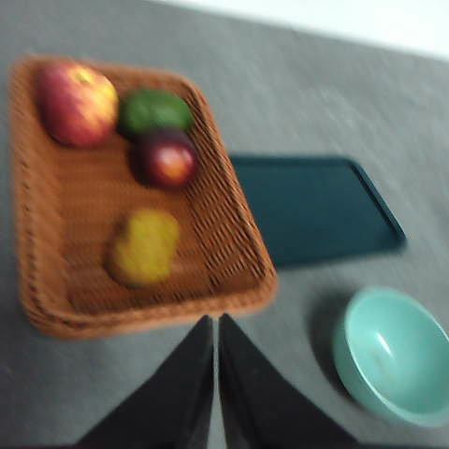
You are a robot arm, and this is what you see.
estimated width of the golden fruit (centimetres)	5.0
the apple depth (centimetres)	38.2
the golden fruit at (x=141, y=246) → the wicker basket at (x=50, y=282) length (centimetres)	7.0
